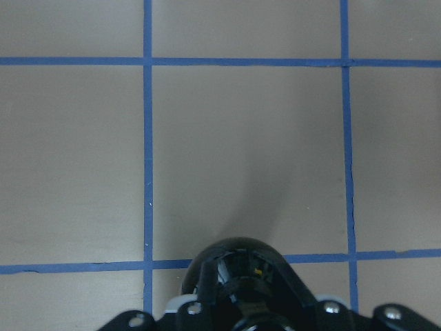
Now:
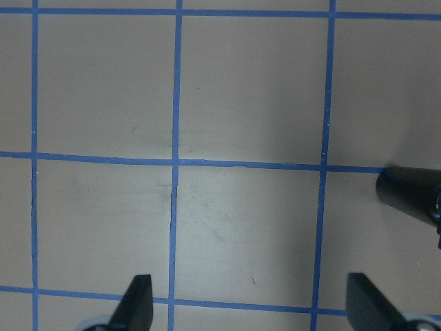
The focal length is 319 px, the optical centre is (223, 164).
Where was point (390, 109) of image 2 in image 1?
[231, 179]
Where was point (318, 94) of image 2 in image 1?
[134, 164]
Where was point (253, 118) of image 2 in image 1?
[44, 201]
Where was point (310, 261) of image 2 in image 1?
out of view
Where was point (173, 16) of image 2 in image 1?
out of view
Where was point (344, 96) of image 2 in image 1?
[170, 164]
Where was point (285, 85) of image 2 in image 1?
[89, 153]
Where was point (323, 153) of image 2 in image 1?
[146, 244]
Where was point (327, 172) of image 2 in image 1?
[154, 271]
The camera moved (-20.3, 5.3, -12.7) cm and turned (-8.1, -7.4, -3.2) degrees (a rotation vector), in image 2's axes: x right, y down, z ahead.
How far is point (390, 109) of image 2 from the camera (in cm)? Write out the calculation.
Match in image 1: (231, 179)
Lens distortion: small
Without the rotation = (231, 179) rotated by (8.1, 7.4, 3.2) degrees = (273, 135)
Disparity in x = 273 − 390 = -117 px
Pixels from centre = 273 − 223 = 50 px
Depth = (focal length × move right − pixels from centre × move ahead) ÷ disparity = (319 × (-20.3) − 50 × (-12.7)) ÷ (-117) = (-6475.7 − (-635)) ÷ (-117) = -5840.7 ÷ (-117) = 49.9 cm
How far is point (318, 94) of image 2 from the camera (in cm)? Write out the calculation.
Match in image 1: (134, 164)
Lens distortion: small
Without the rotation = (134, 164) rotated by (8.1, 7.4, 3.2) degrees = (178, 115)
Disparity in x = 178 − 318 = -140 px
Pixels from centre = 178 − 223 = -45 px
Depth = (focal length × move right − pixels from centre × move ahead) ÷ disparity = (319 × (-20.3) − (-45) × (-12.7)) ÷ (-140) = (-6475.7 − 571.5) ÷ (-140) = -7047.2 ÷ (-140) = 50.3 cm
